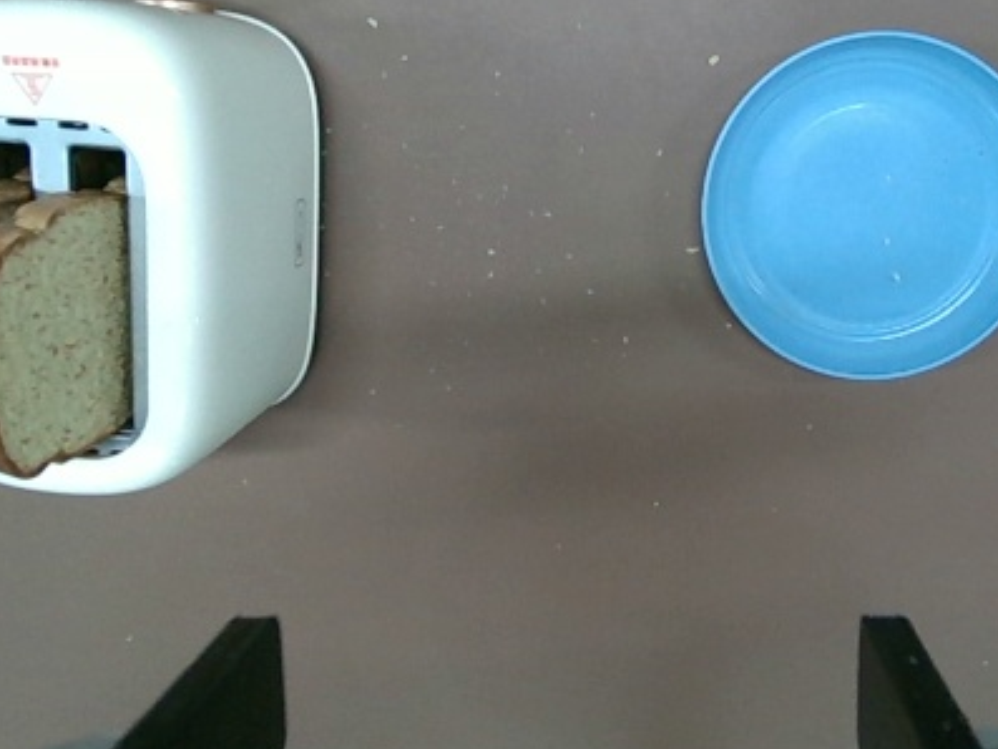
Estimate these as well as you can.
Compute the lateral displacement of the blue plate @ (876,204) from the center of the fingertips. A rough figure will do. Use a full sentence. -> Measured left/right from the fingertips, the blue plate @ (876,204) sits 6 inches right.
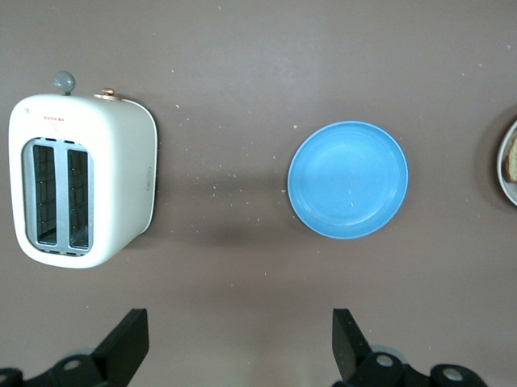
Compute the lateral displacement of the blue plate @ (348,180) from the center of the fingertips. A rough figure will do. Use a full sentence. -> Measured left/right from the fingertips, the blue plate @ (348,180) sits 6 inches right.
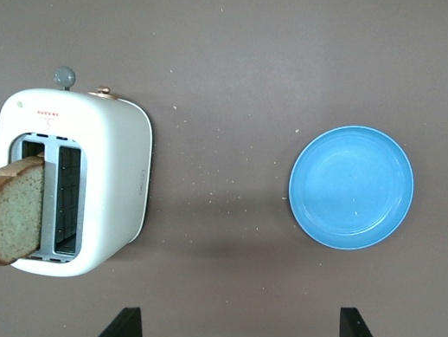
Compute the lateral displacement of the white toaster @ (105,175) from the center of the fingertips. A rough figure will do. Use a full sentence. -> Measured left/right from the fingertips, the white toaster @ (105,175) sits 7 inches left.
